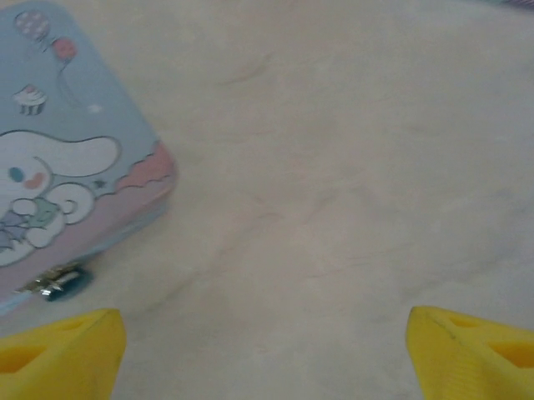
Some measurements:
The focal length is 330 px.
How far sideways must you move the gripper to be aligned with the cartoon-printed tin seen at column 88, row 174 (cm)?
left: 8.9 cm

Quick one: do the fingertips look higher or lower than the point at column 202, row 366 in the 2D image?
higher

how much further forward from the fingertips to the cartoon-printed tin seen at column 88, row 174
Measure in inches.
3.4 in

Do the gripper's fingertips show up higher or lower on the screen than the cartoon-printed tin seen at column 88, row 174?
lower

